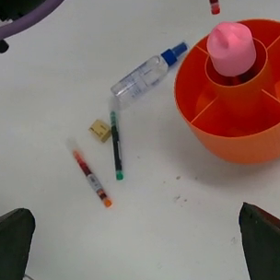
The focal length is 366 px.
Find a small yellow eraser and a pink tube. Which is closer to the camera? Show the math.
Small yellow eraser: pixel (99, 131), depth ≈ 54.1 cm
Pink tube: pixel (229, 46), depth ≈ 32.3 cm
Comparison: 32.3 < 54.1
Closer to the camera: pink tube
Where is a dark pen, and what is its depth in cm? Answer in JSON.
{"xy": [116, 141], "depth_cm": 52.7}
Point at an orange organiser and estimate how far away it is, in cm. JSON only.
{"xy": [257, 137], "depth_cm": 35.2}
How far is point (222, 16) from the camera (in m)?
0.54
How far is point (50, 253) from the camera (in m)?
0.51
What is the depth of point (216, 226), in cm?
42.6
